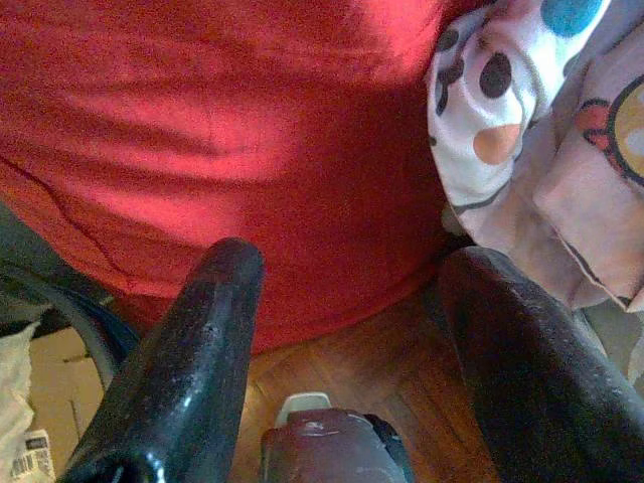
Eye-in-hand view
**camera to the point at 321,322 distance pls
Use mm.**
Roughly 488 millimetres from the viewpoint.

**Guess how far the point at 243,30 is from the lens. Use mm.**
Roughly 140 millimetres from the viewpoint.

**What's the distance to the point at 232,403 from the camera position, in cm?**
The camera is 6.9 centimetres from the point at 232,403.

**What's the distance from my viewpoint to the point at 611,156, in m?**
Depth: 0.214 metres.

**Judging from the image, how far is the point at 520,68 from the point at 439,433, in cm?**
Somewhere around 49.0 centimetres.

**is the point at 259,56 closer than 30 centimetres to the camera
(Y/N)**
Y

